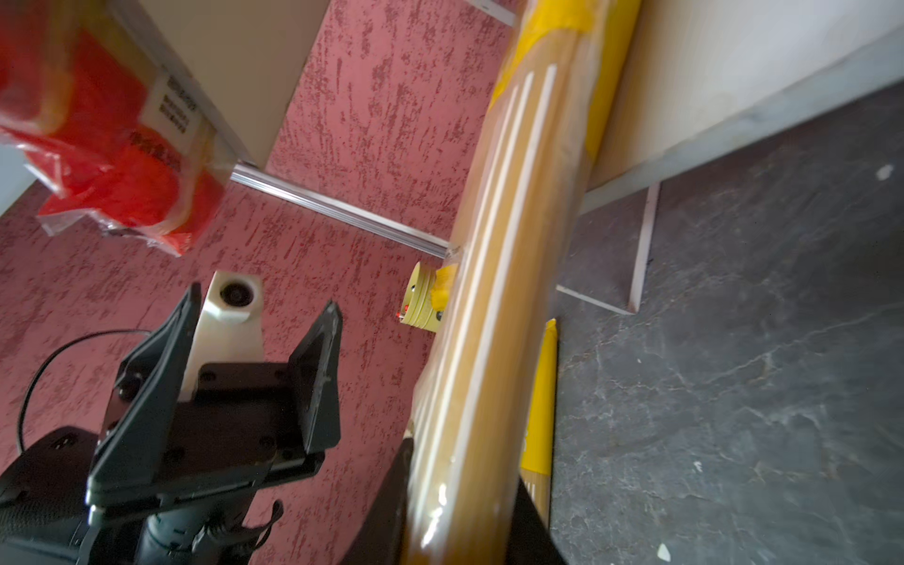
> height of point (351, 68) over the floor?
Approx. 14.0 inches
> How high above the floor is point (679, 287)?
Approx. 0.0 inches
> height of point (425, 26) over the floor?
Approx. 10.3 inches
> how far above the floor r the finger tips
Approx. 7.7 inches
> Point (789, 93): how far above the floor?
Approx. 6.6 inches
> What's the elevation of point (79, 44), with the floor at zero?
Approx. 13.2 inches
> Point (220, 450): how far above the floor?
Approx. 10.9 inches
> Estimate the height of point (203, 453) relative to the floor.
Approx. 11.1 inches
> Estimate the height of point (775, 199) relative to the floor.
Approx. 0.0 inches
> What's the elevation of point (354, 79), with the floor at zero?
Approx. 13.7 inches
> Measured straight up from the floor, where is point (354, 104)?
Approx. 13.5 inches
